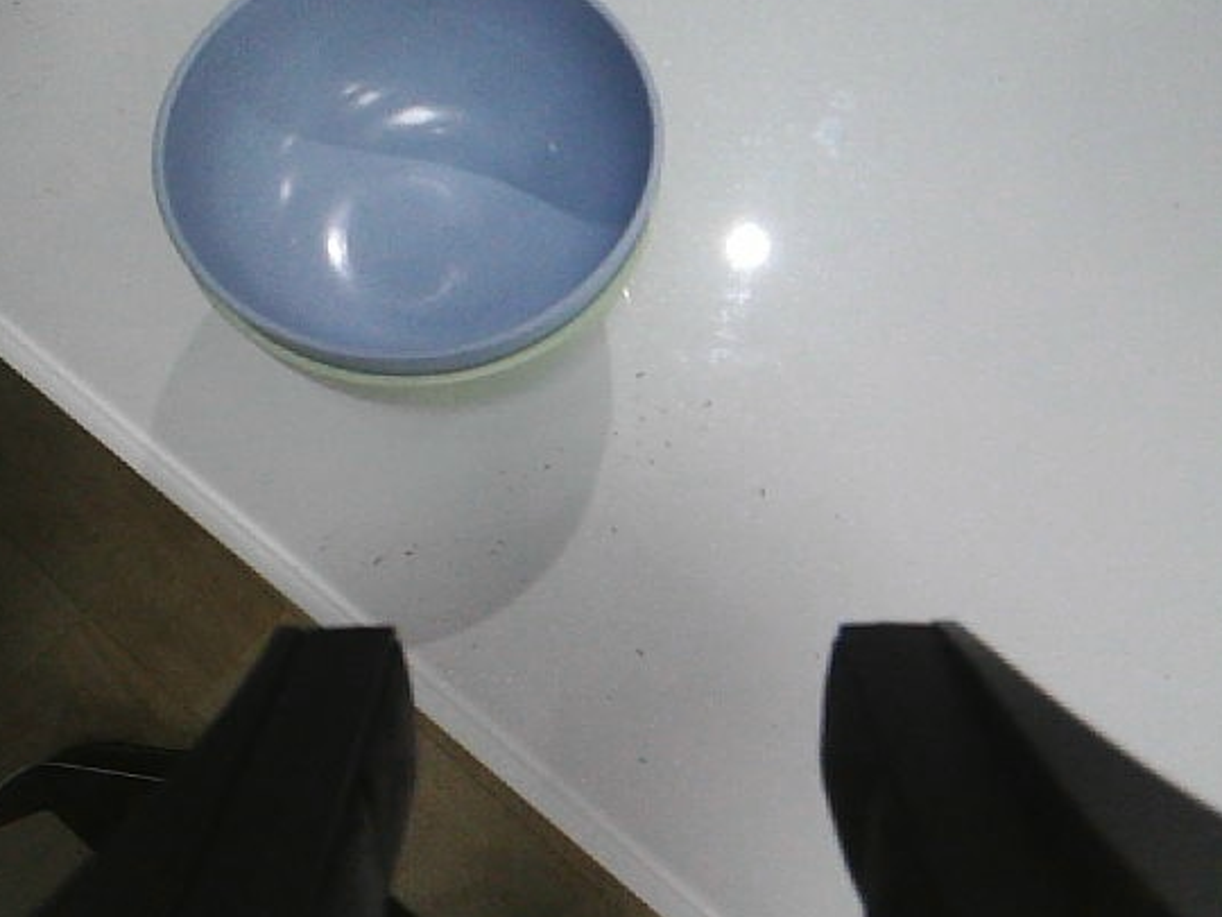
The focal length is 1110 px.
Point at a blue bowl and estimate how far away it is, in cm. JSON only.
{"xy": [406, 152], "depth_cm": 35.9}
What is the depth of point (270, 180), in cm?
33.5
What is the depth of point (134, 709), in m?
1.07
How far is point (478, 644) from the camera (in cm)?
31.3
